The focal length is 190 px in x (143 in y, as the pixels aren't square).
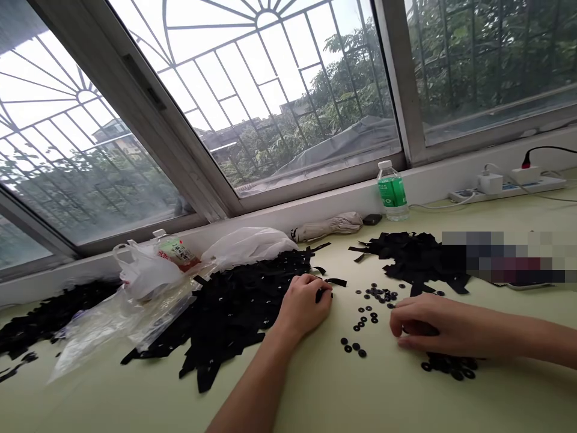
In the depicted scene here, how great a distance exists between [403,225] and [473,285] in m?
0.260

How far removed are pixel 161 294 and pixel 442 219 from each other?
0.793 m

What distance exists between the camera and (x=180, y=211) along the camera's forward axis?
845 millimetres

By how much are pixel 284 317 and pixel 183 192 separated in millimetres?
638

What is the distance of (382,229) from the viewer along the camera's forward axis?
1.783 feet

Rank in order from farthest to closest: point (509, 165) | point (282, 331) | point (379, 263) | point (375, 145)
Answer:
point (375, 145) → point (509, 165) → point (379, 263) → point (282, 331)

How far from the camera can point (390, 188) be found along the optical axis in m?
0.514

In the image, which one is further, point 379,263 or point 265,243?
point 265,243

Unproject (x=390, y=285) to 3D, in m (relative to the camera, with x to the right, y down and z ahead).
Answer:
(0.186, 0.165, 0.345)

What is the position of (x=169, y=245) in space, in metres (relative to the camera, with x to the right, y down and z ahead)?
(-0.371, 0.118, 0.618)

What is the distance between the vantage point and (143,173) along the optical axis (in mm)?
7279

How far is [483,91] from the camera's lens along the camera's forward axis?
1.004 meters

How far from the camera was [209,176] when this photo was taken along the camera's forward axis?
0.694m

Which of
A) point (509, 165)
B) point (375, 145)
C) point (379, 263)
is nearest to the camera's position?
point (379, 263)

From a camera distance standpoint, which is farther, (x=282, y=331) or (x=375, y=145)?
(x=375, y=145)

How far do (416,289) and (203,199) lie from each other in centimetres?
69.0

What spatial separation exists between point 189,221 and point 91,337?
0.486 m

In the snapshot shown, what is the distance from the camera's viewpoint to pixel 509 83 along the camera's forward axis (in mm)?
941

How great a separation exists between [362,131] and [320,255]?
690mm

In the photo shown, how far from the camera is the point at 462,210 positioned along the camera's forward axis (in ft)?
1.694

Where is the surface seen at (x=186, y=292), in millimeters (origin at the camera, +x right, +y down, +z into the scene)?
(-264, 260, 512)

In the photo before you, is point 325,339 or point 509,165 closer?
point 325,339

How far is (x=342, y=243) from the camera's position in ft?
1.763
